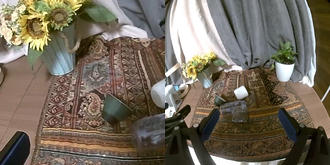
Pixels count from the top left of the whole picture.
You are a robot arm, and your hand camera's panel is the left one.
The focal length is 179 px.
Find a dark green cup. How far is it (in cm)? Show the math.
Position in the image: (115, 109)
Endpoints: (103, 102), (124, 119)
Apparent size = √((124 − 103)² + (119 − 102)²) = 27 px
Actual size ≈ 5.9 cm
Depth = focal length × actual size ÷ apparent size = 179 × 5.9 ÷ 27 = 39.1 cm
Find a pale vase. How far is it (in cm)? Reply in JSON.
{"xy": [58, 53], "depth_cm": 50.5}
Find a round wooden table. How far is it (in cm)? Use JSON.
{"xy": [12, 105], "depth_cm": 48.6}
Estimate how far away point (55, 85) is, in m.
0.53
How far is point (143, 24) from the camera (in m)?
0.64
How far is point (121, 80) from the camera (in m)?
0.52
